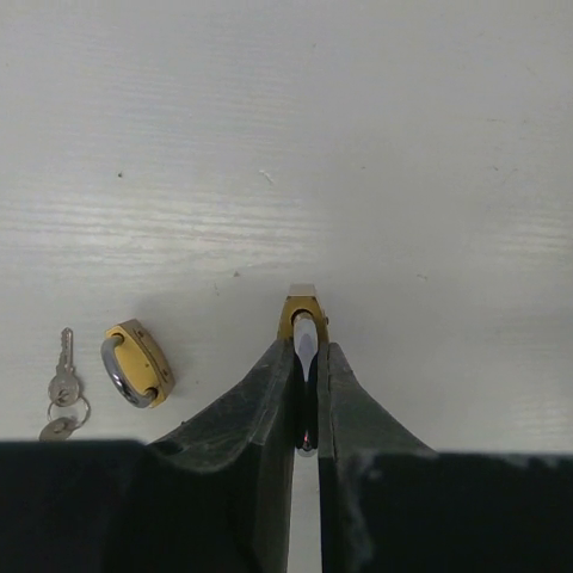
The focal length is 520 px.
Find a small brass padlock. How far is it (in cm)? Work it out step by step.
Pixel: (133, 357)
Edges: (117, 326), (156, 405)
Size in the image = √((156 − 117)² + (405 − 326)²) = 88 px
Real size ≈ 3.6 cm
Depth = focal length × real size / size in the image = 520 × 3.6 / 88 = 21.3 cm
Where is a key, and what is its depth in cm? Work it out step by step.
Pixel: (66, 387)
Edges: (65, 328), (65, 405)
Size in the image = 405 − 328 = 77 px
Real size ≈ 3.5 cm
Depth = focal length × real size / size in the image = 520 × 3.5 / 77 = 23.6 cm
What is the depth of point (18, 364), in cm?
23.0
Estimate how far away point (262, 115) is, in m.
0.244
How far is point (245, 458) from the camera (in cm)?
6.7
